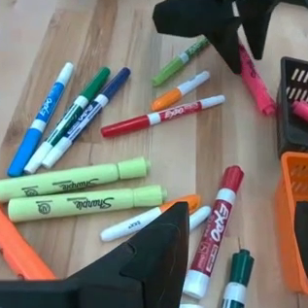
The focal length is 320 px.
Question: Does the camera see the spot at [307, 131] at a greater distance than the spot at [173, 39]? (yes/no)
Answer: No

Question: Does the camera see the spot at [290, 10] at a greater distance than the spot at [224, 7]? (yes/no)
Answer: Yes

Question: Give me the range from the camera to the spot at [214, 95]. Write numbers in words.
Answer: Thirty-five centimetres

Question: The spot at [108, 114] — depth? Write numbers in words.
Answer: Thirty-three centimetres

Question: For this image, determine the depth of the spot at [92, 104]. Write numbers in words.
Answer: Thirty-two centimetres

